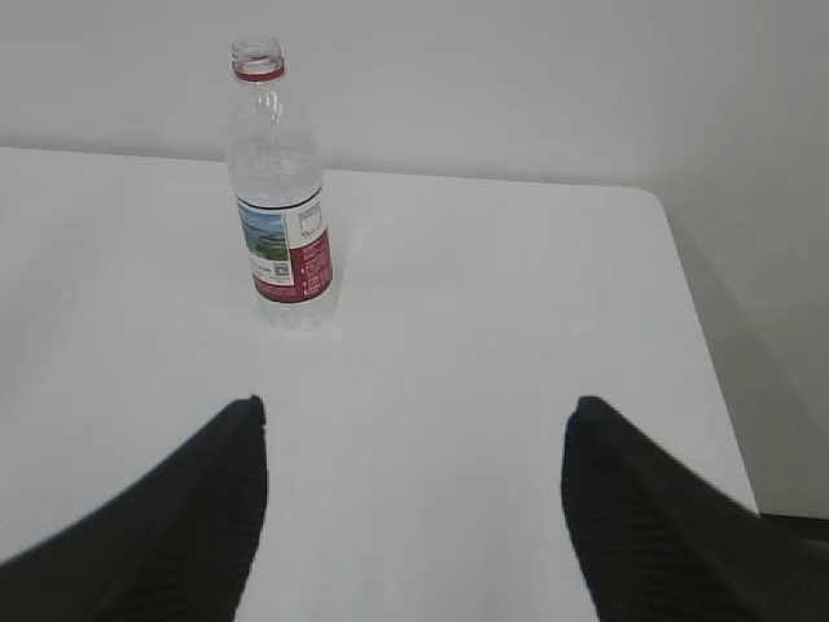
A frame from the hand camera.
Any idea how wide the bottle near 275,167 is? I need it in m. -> 0.06 meters.
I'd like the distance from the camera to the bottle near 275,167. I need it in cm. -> 42 centimeters.
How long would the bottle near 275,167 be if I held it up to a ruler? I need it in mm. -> 221 millimeters.
